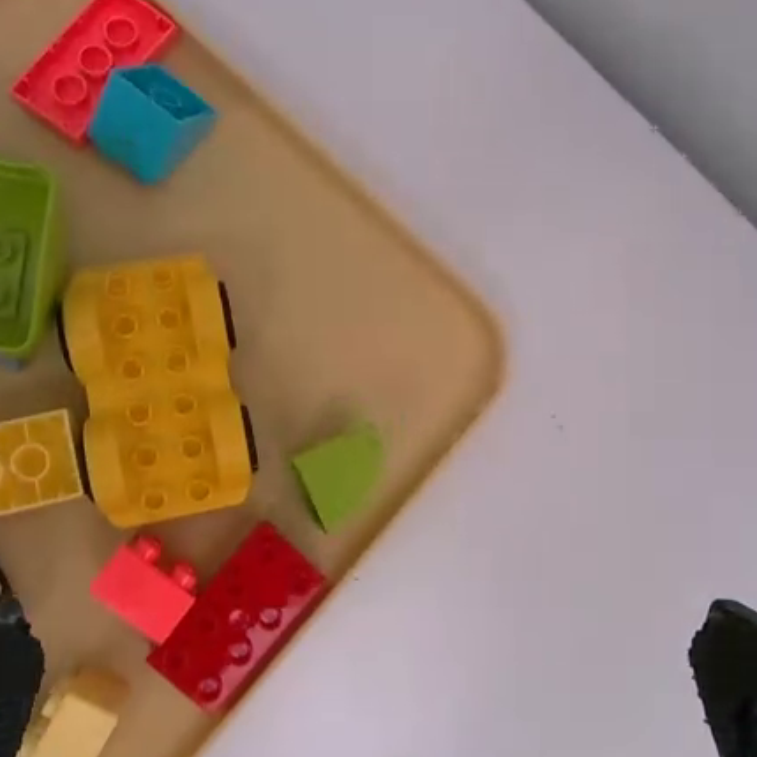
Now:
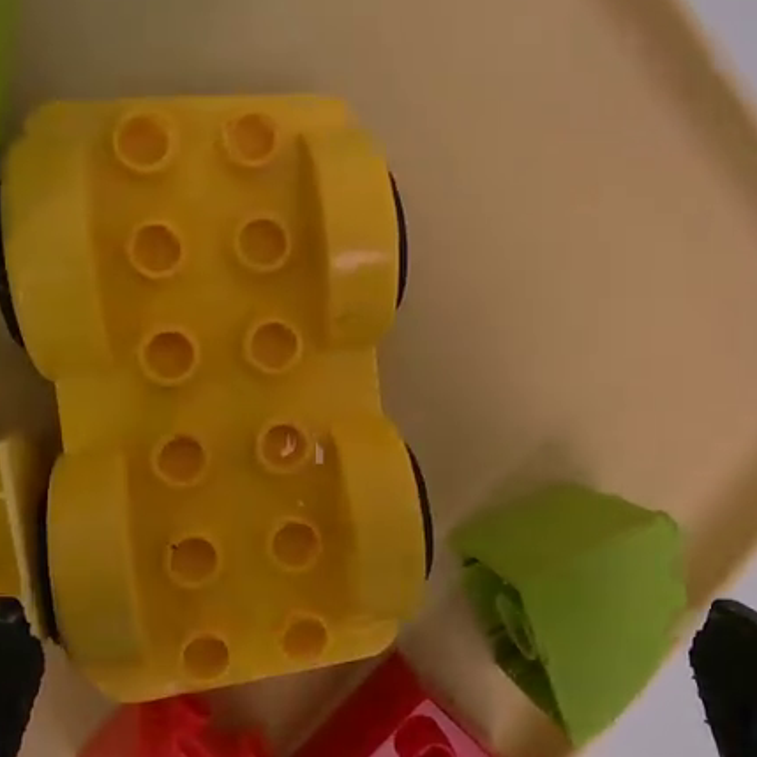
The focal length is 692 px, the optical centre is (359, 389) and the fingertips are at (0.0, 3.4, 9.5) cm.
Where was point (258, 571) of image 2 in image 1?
[175, 462]
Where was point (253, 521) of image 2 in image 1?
[172, 439]
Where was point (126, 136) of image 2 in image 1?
[110, 283]
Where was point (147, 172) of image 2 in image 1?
[118, 296]
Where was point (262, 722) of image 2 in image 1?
[192, 558]
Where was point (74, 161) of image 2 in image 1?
[89, 294]
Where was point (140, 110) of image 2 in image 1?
[114, 271]
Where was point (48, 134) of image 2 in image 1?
[79, 285]
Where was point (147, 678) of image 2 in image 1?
[130, 514]
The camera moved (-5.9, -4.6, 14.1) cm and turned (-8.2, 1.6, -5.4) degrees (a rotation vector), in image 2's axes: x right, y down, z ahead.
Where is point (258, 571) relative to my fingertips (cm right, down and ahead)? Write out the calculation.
In image 1: (175, 462)
Lens distortion: small
Corrected for the turn = (175, 462) rotated by (8.2, -1.6, 5.4) degrees = (153, 344)
Parallax in y = 344 - 571 = -227 px
Pixels from centre = 344 - 389 = -45 px
Depth = (focal length × move down - pixels from centre × move ahead) / parallax = (692 × (-4.6) - (-45) × 14.1) / (-227) = (-3183.2 - (-634.5)) / (-227) = -2548.7 / (-227) = 11.2 cm
Right of the camera = (x - centre x) × depth / focal length = (258 - 359) × 11.2 / 692 = -1.6 cm
Down from the camera = (y - centre y) × depth / focal length = (571 - 389) × 11.2 / 692 = 2.9 cm
Offset = (right, down, depth) - fingertips = (-1.6, 2.9, 11.2) - (0.0, 3.4, 9.5) = (-1.6, -0.5, 1.7) cm
Between the fingers? no
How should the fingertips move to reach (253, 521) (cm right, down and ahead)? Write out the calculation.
In image 1: (172, 439)
Lens distortion: small
Corrected for the turn = (172, 439) rotated by (8.2, -1.6, 5.4) degrees = (152, 321)
Parallax in y = 321 - 521 = -200 px
Pixels from centre = 321 - 389 = -68 px
Depth = (focal length × move down - pixels from centre × move ahead) / parallax = (692 × (-4.6) - (-68) × 14.1) / (-200) = (-3183.2 - (-958.8)) / (-200) = -2224.4 / (-200) = 11.1 cm
Right of the camera = (x - centre x) × depth / focal length = (253 - 359) × 11.1 / 692 = -1.7 cm
Down from the camera = (y - centre y) × depth / focal length = (521 - 389) × 11.1 / 692 = 2.1 cm
Offset = (right, down, depth) - fingertips = (-1.7, 2.1, 11.1) - (0.0, 3.4, 9.5) = (-1.7, -1.3, 1.6) cm
Between the fingers? no
